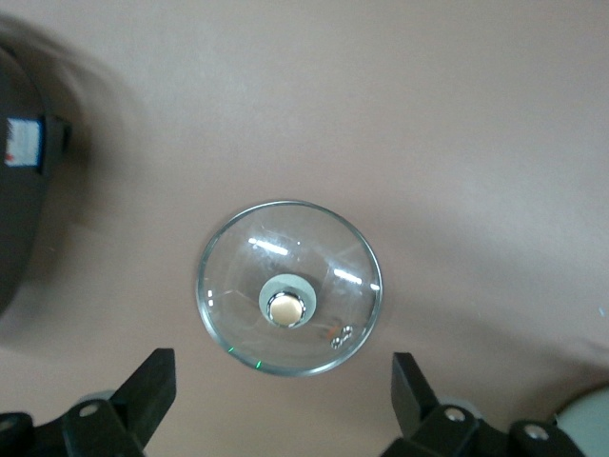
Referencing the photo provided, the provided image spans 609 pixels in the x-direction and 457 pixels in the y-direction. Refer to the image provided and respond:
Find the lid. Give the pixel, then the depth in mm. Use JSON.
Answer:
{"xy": [290, 286], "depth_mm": 441}

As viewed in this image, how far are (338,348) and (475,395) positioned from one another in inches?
8.09

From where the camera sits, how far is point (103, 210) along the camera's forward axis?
18.47 inches

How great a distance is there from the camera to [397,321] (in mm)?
494

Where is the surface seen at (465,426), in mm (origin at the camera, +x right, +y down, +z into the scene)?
(43, 53, 100)

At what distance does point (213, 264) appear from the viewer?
481 mm

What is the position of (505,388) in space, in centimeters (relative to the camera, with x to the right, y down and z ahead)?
(27.6, 21.8, 50.9)

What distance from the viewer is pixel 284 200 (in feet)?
1.52

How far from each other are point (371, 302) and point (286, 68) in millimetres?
310

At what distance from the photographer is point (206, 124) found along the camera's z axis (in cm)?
44.5

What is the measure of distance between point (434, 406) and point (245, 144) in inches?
15.31

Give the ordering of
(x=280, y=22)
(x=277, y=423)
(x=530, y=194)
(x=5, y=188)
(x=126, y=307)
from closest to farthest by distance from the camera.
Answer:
(x=5, y=188)
(x=280, y=22)
(x=530, y=194)
(x=126, y=307)
(x=277, y=423)

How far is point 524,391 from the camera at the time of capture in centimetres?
51.0

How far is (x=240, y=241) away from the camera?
18.67 inches

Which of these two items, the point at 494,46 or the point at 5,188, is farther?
the point at 494,46

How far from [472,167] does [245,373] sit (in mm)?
405

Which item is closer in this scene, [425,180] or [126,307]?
[425,180]

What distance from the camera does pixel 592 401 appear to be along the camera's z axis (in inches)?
18.98
